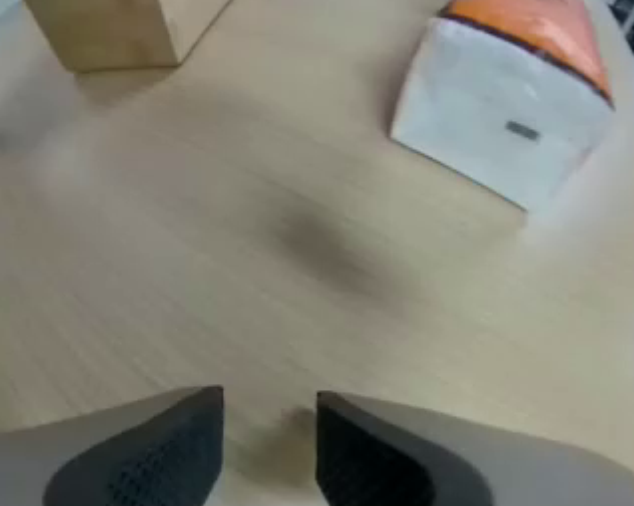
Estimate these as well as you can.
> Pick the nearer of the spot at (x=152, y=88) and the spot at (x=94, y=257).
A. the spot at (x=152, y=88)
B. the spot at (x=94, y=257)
B.
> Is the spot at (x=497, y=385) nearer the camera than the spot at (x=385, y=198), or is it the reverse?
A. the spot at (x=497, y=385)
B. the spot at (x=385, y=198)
A.
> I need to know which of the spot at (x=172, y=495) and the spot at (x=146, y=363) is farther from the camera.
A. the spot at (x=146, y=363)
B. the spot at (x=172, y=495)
A.
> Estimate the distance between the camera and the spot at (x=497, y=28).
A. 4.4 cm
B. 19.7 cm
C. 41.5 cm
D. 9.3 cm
D.
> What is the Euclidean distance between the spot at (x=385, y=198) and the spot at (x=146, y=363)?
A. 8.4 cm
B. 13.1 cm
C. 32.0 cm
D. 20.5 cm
B.
